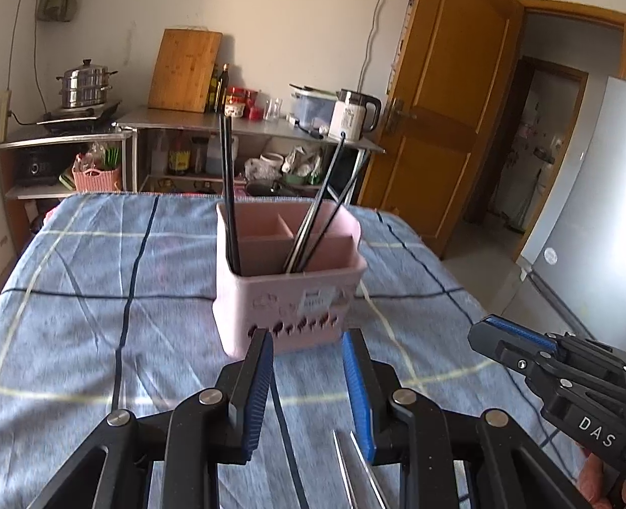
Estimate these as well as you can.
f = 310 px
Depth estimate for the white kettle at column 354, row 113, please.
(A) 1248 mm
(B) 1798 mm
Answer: A
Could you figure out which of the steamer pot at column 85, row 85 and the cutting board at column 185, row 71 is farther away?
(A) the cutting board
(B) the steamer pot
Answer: A
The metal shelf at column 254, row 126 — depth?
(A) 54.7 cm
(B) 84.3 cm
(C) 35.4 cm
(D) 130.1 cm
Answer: D
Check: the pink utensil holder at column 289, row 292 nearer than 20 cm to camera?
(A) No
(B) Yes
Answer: A
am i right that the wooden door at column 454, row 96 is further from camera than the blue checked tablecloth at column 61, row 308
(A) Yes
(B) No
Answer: A
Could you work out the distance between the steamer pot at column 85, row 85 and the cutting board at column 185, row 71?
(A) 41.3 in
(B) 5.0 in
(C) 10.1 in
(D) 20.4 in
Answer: D
